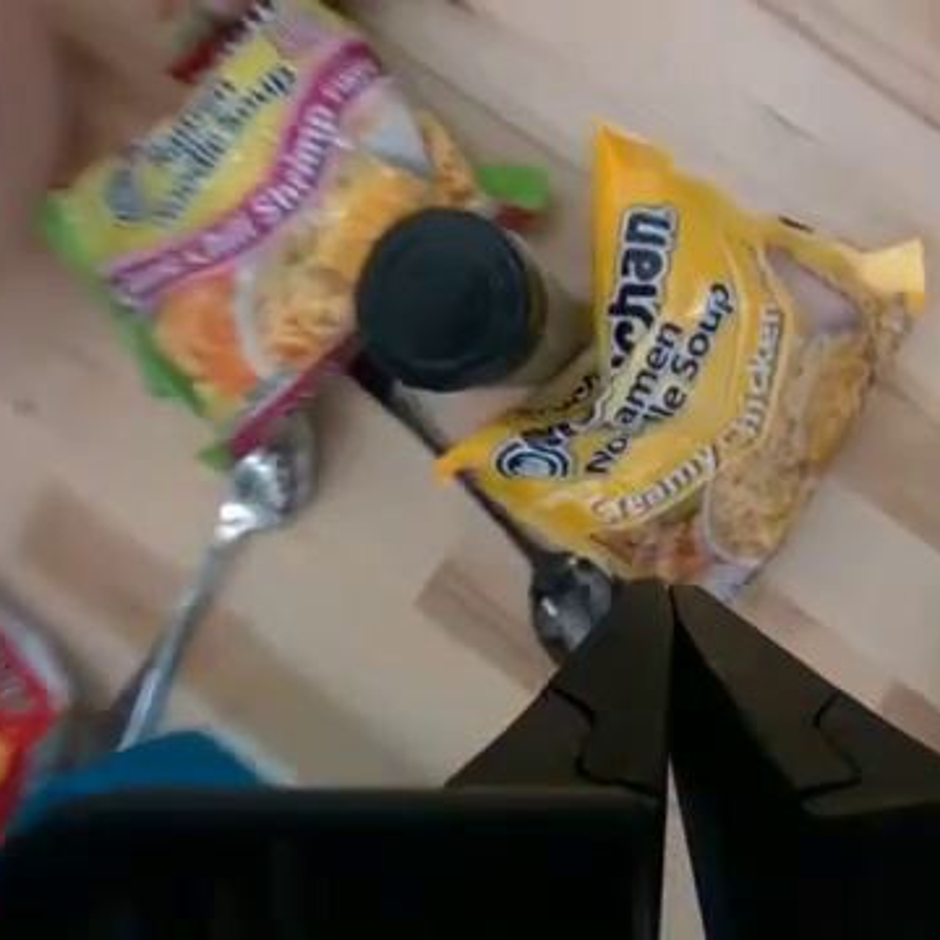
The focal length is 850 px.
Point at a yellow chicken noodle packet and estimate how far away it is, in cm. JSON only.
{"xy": [708, 366], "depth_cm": 22.9}
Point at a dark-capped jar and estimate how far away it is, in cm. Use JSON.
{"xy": [450, 298], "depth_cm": 20.1}
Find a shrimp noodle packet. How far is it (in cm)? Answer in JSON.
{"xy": [238, 223], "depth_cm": 27.1}
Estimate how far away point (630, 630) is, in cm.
8.7
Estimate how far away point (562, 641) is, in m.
0.304
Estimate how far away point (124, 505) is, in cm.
34.0
